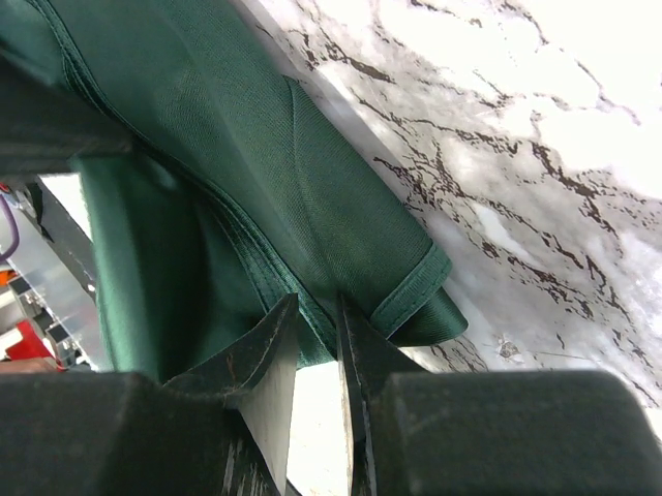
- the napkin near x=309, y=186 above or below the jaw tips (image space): Above.
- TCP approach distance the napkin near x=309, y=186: 0.009 metres.
